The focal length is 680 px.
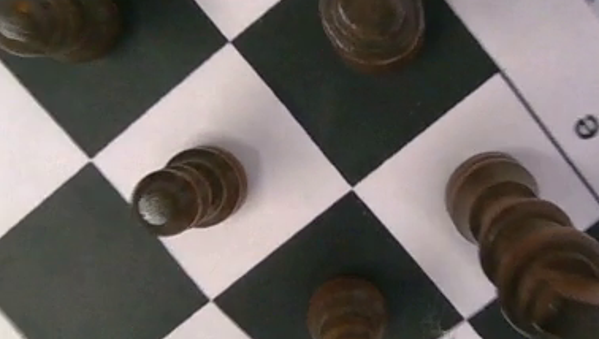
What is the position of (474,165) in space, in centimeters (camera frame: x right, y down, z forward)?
(3.4, -0.1, 12.9)

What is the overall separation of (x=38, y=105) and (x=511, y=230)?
0.094 metres

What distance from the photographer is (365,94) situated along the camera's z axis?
132mm

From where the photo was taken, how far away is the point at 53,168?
0.463 feet

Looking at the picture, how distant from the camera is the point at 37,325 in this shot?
14.8 cm

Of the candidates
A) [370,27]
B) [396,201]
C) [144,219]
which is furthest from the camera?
[396,201]

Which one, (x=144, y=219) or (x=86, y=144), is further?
(x=86, y=144)

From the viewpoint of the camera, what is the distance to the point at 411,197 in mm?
135

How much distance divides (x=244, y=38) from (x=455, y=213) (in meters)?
0.053

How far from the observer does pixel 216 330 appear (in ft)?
0.474

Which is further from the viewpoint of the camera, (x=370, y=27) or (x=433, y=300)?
(x=433, y=300)

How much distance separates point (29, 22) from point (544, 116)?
0.093 metres

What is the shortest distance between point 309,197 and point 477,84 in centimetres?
4.0

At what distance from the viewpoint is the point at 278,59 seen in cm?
13.3

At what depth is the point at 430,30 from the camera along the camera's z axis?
5.06 inches

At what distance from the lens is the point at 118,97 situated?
13.7 centimetres

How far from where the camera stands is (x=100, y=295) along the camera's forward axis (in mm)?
145

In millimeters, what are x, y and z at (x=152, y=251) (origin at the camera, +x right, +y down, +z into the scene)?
(-29, 17, 142)

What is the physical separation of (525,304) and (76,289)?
9.6 centimetres

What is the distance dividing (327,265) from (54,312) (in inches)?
2.28

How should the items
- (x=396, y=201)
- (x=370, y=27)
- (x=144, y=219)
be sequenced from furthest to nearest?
(x=396, y=201), (x=144, y=219), (x=370, y=27)

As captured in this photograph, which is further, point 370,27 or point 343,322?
point 343,322

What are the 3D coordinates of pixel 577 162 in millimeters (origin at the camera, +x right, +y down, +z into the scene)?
(56, -1, 131)
